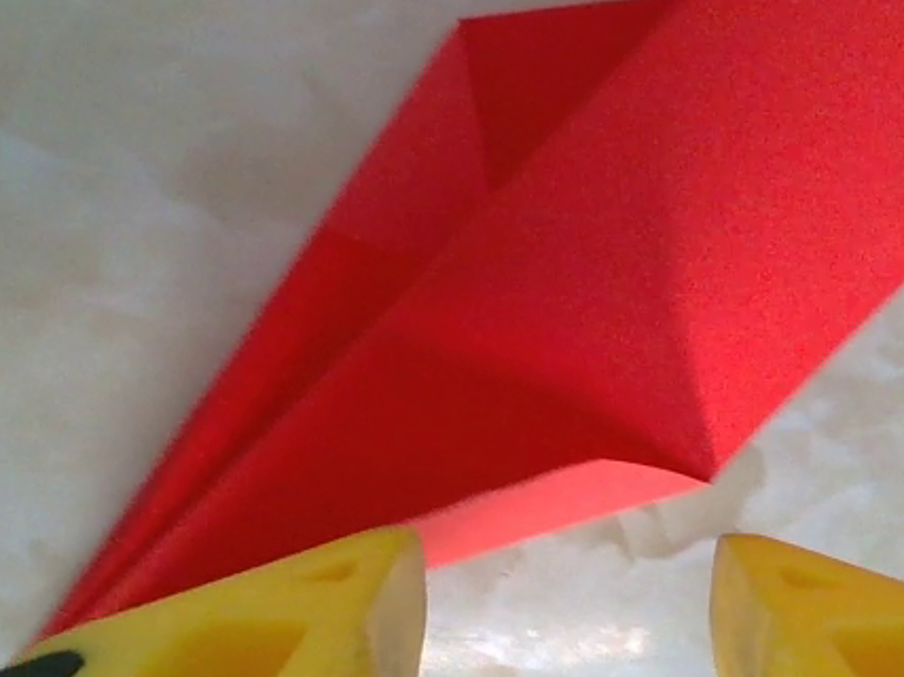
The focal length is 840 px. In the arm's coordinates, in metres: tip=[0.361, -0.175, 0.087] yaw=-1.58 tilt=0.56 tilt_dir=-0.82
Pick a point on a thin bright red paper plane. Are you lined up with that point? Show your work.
Thin bright red paper plane: pixel (625, 214)
Spot straight below the gripper: (417, 426)
Error right in the image: about 0.043 m
Error up in the image: about 0.039 m
Image right, in the arm's axes = (cos(yaw), sin(yaw)) = (cos(-1.58), sin(-1.58)) = (-0.009, -1.000)
Image up, in the arm's axes = (-sin(yaw), cos(yaw)) = (1.000, -0.009)
Move = error right * image right + error up * image up = 0.043 * (-0.009, -1.000) + 0.039 * (1.000, -0.009) = (0.039, -0.043) m
New position = tip + move = (0.361, -0.175) + (0.039, -0.043) = (0.400, -0.218) m
Distance to move = sqrt(0.039^2 + (-0.043)^2) = 0.058 m
Lined up (within 0.02 m)? 0.058 >= 0.02, so no
